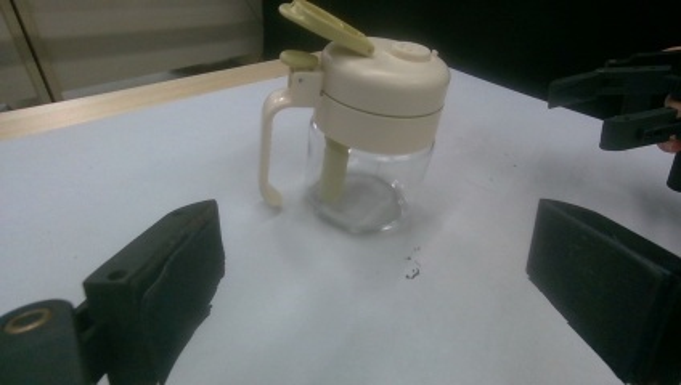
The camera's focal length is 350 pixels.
Question: How far away does point (90, 182) sit from the point where this was shot (centimeters)?
Answer: 25.3 cm

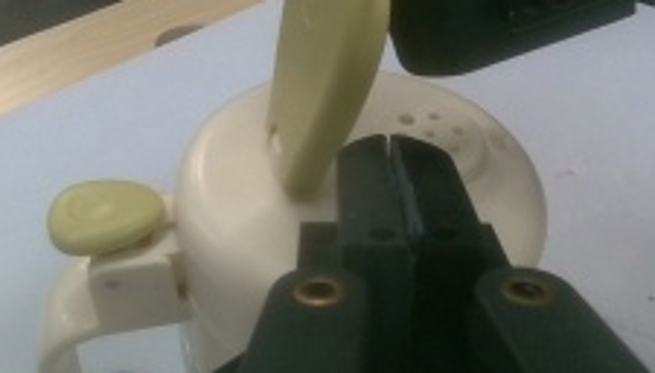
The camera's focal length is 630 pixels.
Question: How far away does point (586, 179) sit from the point where this was shot (centimeters)?
Answer: 31.0 cm

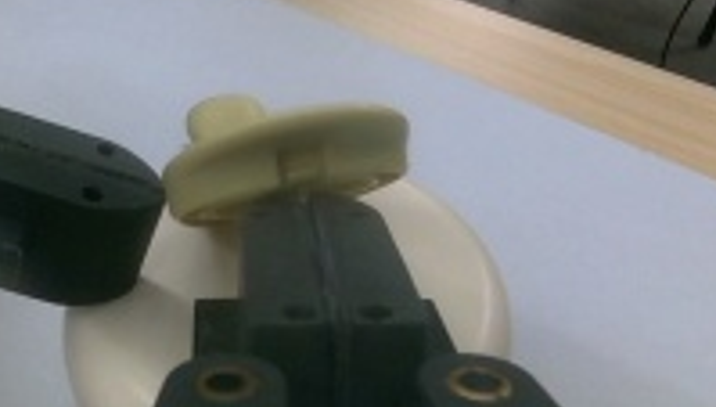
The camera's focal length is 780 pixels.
Question: How far away does point (674, 261) sit from the point where this was shot (centimeters)?
Answer: 30.5 cm

